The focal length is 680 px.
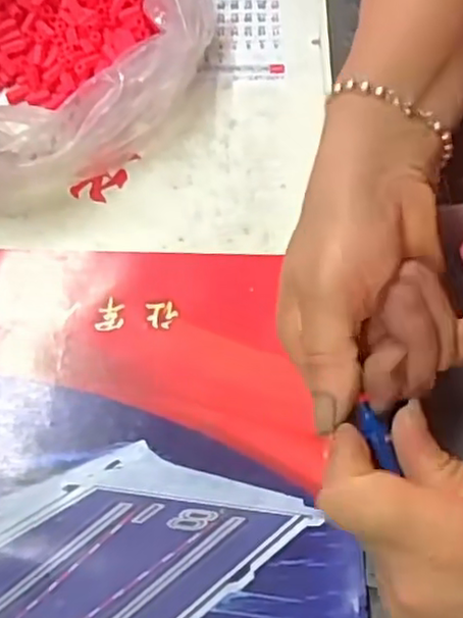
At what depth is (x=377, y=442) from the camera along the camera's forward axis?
0.895 ft

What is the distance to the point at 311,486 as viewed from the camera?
33.8 centimetres

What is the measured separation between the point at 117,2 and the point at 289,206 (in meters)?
0.170

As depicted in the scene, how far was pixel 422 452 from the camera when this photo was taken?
266 millimetres

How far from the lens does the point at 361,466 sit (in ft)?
0.818

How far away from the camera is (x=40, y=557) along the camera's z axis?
323mm

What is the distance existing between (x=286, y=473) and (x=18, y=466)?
0.131m

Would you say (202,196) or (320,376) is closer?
(320,376)

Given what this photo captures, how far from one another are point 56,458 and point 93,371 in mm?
47

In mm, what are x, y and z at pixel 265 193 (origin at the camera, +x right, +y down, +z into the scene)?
(20, -68, 397)

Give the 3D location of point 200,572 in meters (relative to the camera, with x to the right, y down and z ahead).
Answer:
(-0.015, 0.122, 0.325)

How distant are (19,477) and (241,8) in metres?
0.321

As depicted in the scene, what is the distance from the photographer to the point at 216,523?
0.333 meters

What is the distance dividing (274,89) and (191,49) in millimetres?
66

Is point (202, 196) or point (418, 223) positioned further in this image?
point (202, 196)

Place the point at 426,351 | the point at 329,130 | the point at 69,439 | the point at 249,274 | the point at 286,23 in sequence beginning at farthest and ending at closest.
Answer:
the point at 286,23 → the point at 249,274 → the point at 69,439 → the point at 329,130 → the point at 426,351

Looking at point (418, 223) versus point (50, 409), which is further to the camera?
point (50, 409)

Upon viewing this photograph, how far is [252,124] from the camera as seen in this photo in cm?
41.2

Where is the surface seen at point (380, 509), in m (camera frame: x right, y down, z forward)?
(0.050, 0.067, 0.238)

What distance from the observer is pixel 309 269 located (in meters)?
0.278

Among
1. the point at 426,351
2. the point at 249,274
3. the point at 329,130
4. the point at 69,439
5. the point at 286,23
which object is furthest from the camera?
the point at 286,23

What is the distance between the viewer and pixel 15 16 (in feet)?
1.351

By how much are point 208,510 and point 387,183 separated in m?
0.175
